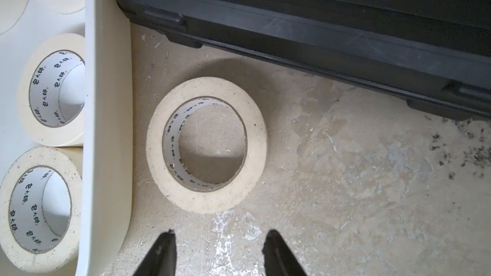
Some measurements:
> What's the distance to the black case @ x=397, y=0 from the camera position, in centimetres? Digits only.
15.0
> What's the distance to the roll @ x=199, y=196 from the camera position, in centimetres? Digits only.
20.5
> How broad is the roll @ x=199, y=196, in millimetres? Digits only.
112
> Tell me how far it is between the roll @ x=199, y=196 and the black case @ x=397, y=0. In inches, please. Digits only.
7.8
